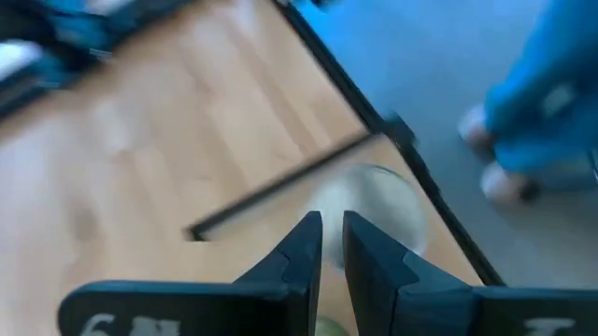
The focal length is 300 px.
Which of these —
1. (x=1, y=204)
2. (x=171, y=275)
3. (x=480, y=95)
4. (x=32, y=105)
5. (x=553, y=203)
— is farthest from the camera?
(x=480, y=95)

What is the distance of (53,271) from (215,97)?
0.373m

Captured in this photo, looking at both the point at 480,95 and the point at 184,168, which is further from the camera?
the point at 480,95

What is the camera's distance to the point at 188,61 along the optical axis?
20.58 inches

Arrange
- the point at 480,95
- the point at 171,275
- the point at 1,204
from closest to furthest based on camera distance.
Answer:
the point at 171,275
the point at 1,204
the point at 480,95

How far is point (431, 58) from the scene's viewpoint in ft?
4.272

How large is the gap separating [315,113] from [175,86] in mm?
250

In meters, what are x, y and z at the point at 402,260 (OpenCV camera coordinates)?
(0.023, 0.020, 0.068)

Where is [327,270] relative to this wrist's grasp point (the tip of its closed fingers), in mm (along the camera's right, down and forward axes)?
(12, 67, 152)

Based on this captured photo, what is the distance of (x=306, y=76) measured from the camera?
47.9 cm

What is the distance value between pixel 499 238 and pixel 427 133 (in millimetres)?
463

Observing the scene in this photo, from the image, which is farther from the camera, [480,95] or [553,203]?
[480,95]

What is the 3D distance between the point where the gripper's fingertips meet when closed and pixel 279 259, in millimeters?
44

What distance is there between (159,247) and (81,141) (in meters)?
0.247

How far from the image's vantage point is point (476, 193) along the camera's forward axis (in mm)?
1115

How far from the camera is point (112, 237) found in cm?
46.6

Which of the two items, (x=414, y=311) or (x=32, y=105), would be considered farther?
(x=32, y=105)

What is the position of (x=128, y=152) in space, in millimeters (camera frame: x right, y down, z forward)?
(-287, -31, 498)

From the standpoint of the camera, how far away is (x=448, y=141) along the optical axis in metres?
1.187

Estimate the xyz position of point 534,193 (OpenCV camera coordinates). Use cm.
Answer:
(84.3, 8.2, 108.1)

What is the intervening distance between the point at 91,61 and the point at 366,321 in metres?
0.663

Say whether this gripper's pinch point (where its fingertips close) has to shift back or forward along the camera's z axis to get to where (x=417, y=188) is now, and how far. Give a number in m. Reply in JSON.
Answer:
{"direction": "forward", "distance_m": 0.157}

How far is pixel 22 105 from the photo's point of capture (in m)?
0.557

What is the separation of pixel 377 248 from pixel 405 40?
4.849ft

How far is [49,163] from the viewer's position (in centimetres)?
51.9

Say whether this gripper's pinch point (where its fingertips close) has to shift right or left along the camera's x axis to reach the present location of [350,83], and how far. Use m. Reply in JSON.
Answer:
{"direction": "right", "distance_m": 0.065}

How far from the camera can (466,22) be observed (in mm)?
1321
